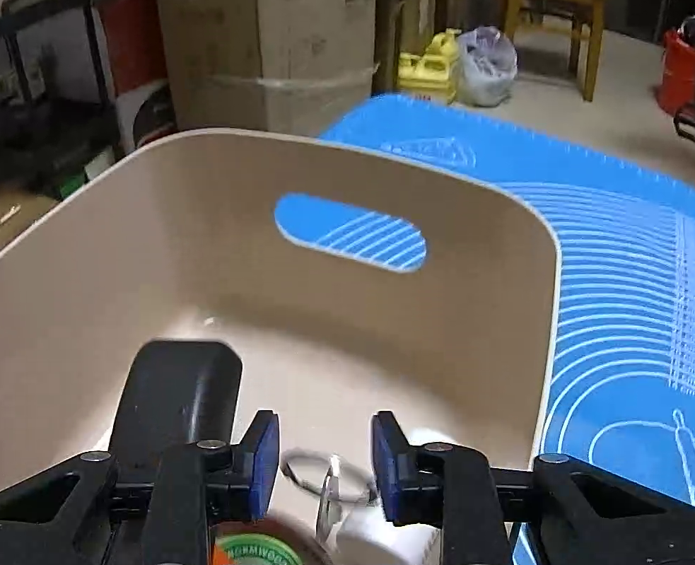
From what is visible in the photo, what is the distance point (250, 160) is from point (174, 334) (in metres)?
0.114

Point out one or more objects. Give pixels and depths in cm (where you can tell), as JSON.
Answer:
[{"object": "beige bin", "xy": [49, 259], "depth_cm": 20.6}, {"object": "round tin", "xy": [254, 549], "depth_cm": 18.6}, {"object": "blue mat", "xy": [686, 302], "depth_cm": 33.5}, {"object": "blurred key ring", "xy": [329, 479]}, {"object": "black remote", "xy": [184, 394], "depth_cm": 19.7}]

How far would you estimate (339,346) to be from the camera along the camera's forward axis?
29.7cm

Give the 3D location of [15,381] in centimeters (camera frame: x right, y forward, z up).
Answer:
(-14.7, 19.9, -4.3)

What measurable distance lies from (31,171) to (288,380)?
2.777ft

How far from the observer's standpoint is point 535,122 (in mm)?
1566

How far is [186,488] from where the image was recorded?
7.7cm

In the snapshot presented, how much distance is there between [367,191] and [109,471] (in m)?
0.188

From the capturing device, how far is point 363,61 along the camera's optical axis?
1.089 metres

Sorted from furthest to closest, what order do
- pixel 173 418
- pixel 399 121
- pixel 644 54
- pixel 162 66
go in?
pixel 644 54
pixel 162 66
pixel 399 121
pixel 173 418

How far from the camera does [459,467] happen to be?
0.089m

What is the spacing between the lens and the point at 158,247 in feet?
0.888

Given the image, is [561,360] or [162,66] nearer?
[561,360]

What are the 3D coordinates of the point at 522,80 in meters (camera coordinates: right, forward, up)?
(0.676, 1.853, 0.779)

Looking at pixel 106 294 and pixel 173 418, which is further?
pixel 106 294

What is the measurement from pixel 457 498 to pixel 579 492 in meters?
0.021

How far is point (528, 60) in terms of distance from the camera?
6.675 feet

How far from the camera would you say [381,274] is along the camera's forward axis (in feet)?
0.878
